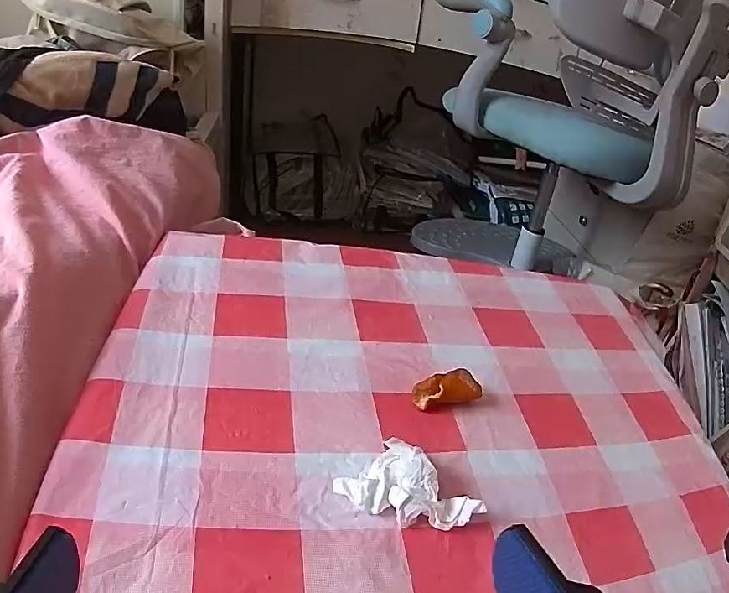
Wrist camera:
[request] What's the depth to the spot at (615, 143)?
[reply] It's 71.6cm away.
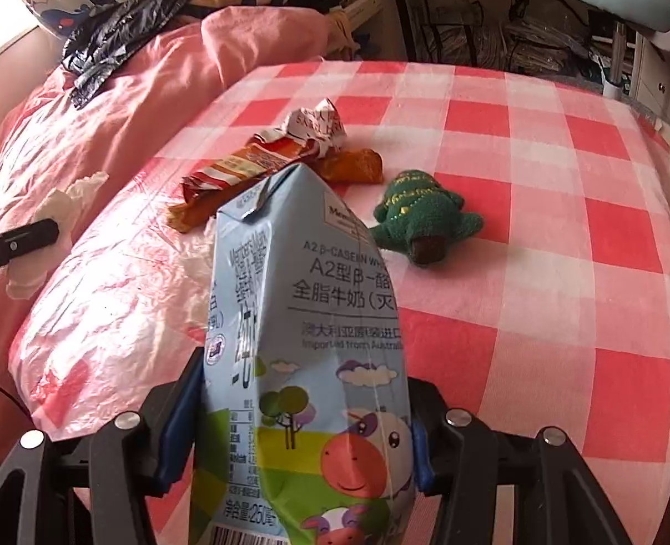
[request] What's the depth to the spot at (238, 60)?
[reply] It's 42.2cm away.
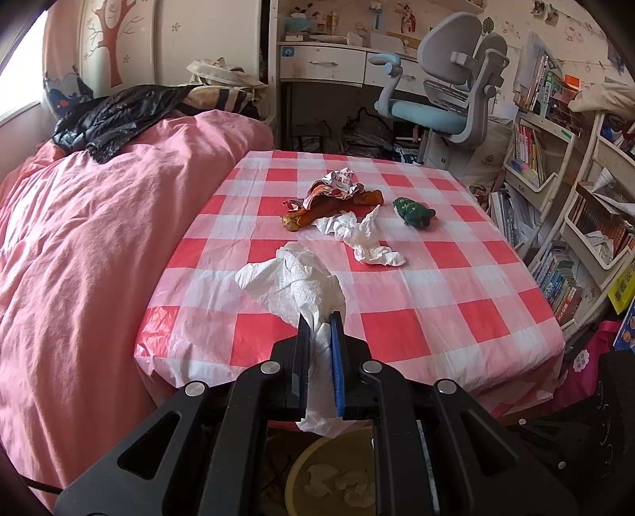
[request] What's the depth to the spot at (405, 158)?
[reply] It's 137.6cm away.
